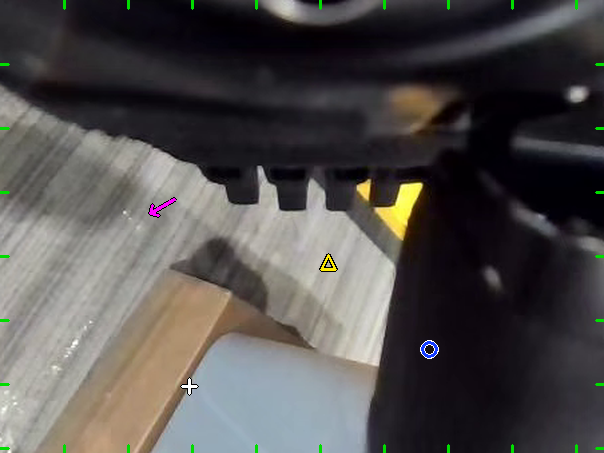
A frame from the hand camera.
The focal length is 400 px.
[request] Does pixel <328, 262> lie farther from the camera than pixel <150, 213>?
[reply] Yes.
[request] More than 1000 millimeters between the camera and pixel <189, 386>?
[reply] No.
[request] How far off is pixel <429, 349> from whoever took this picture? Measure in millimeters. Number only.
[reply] 57
